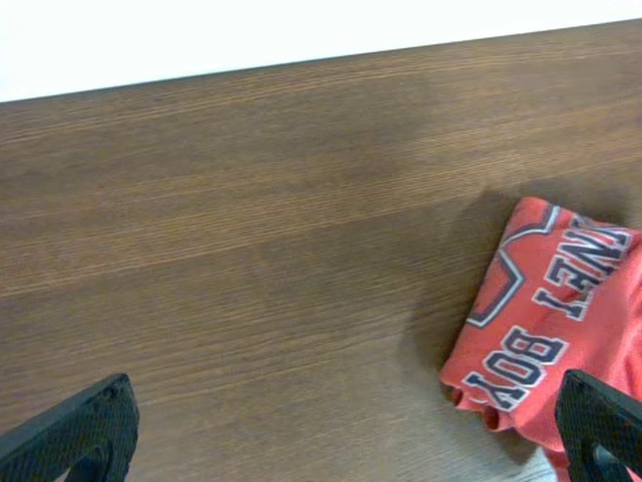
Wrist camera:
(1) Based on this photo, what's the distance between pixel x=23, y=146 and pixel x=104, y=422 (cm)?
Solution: 34.1
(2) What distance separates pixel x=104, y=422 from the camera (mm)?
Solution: 86
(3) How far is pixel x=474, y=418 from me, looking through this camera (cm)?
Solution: 35.6
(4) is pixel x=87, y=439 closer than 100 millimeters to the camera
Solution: yes
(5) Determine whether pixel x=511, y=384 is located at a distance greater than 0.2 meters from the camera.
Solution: yes
